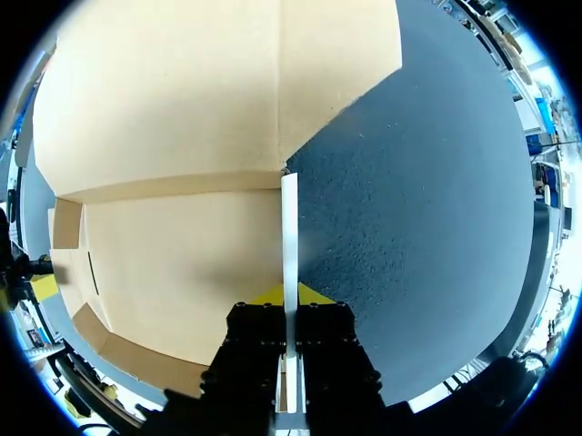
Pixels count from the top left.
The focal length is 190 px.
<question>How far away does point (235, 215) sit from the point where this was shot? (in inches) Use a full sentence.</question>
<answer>The z-distance from the camera to point (235, 215) is 4.0 inches.</answer>
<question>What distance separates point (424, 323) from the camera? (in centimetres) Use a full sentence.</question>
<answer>Point (424, 323) is at a depth of 11.9 centimetres.</answer>
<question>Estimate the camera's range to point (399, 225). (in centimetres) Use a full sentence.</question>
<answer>Point (399, 225) is at a depth of 11.1 centimetres.</answer>
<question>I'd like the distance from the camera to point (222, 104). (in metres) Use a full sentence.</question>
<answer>The range from the camera to point (222, 104) is 0.097 metres.</answer>
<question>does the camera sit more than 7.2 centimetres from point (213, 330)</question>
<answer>Yes</answer>
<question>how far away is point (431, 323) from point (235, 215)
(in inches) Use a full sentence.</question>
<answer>The distance separating point (235, 215) and point (431, 323) is roughly 7.3 inches.</answer>
